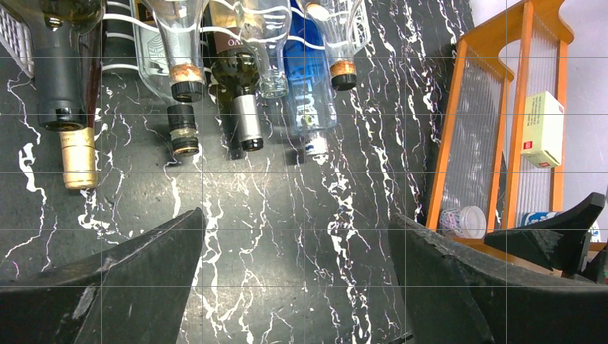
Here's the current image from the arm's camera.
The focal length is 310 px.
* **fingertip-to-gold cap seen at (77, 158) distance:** 0.274 m.
